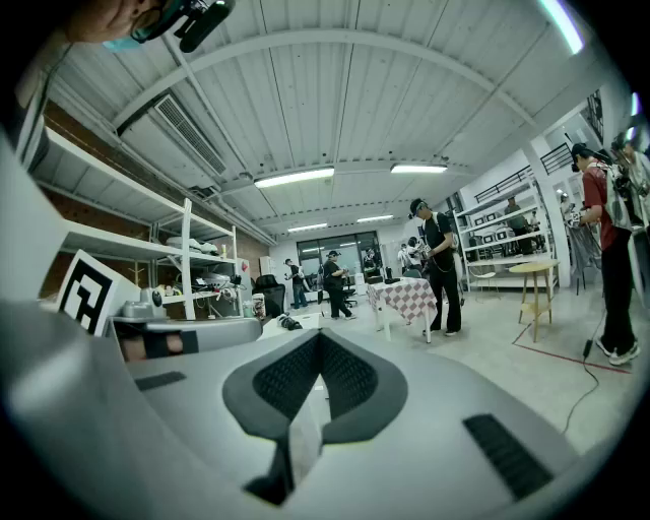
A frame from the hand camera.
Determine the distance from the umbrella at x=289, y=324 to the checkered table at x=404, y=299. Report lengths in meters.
about 1.322 meters
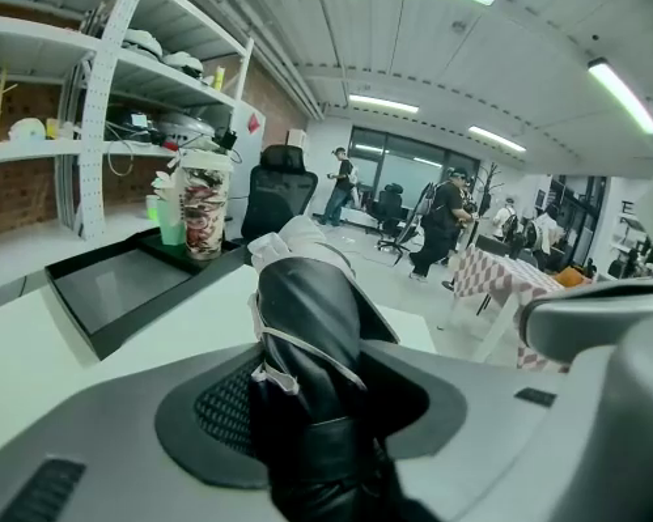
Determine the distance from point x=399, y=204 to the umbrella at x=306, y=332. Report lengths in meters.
about 3.956 meters
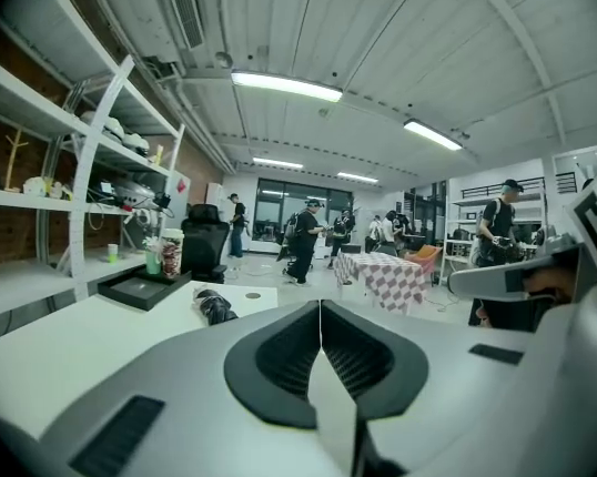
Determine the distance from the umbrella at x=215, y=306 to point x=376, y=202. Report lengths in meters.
about 5.365 meters
